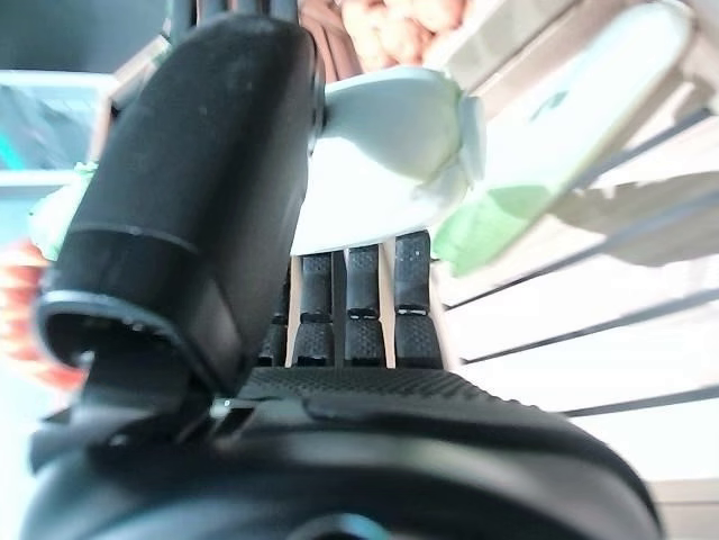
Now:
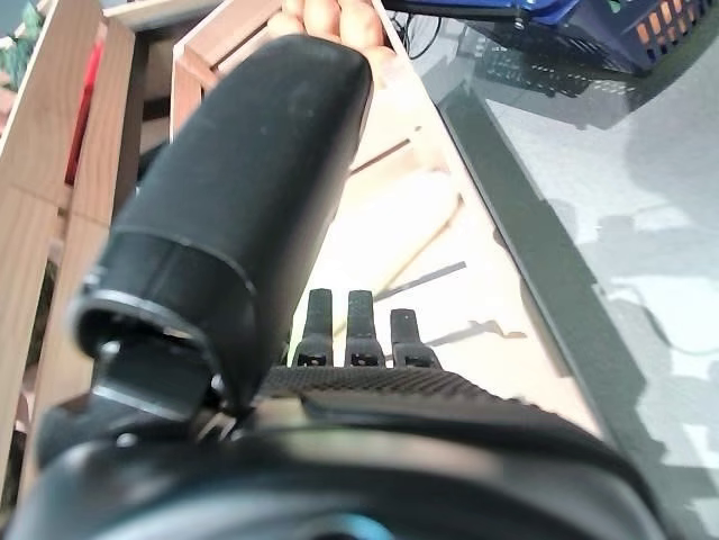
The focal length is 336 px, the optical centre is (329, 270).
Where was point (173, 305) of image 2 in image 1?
on the gripper
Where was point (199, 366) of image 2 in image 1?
on the gripper
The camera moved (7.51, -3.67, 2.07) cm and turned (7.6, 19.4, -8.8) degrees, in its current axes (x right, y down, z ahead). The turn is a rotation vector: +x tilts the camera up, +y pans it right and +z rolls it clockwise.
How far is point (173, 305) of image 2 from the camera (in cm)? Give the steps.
Match in image 1: it moves with the camera, so can't triangulate
Estimated depth ≈ 5.0 cm
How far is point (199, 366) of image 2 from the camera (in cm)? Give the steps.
Match in image 1: it moves with the camera, so can't triangulate
Estimated depth ≈ 5.4 cm
